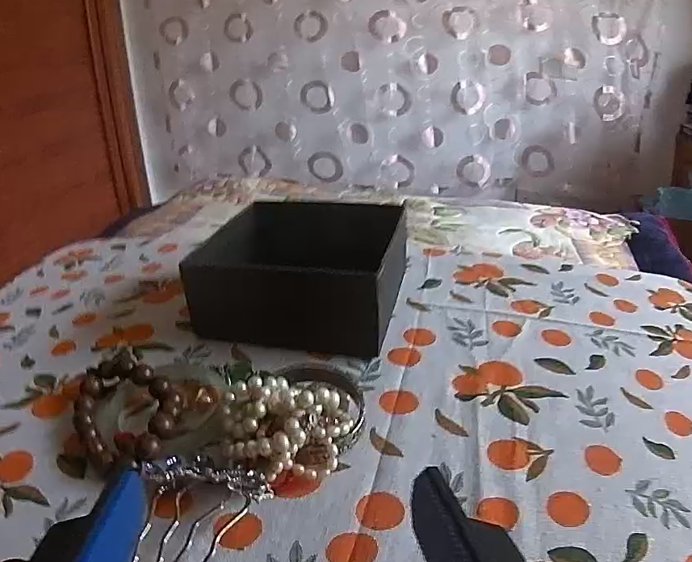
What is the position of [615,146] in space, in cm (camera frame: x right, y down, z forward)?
(116.4, -60.5, 186.3)

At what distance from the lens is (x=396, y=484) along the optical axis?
21.0cm

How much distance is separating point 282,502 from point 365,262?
0.23m

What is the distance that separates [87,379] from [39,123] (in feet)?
3.40

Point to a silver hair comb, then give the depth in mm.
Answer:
(209,473), 200 mm

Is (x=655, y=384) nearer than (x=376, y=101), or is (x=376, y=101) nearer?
(x=655, y=384)

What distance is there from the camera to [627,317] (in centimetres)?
33.6

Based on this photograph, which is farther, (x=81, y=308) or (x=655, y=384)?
(x=81, y=308)

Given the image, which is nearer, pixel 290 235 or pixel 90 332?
pixel 90 332

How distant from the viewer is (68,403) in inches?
10.36

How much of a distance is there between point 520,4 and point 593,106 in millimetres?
505

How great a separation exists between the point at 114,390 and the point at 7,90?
3.293ft

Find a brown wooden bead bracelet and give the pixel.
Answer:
(119, 409)

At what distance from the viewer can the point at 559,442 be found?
0.23m

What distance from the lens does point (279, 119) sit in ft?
7.04

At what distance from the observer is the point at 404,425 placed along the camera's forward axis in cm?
24.6

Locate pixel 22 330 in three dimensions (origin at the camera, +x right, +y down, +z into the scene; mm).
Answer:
(-264, 34, 346)

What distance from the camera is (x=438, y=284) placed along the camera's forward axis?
38.5 centimetres

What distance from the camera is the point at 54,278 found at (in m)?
0.43
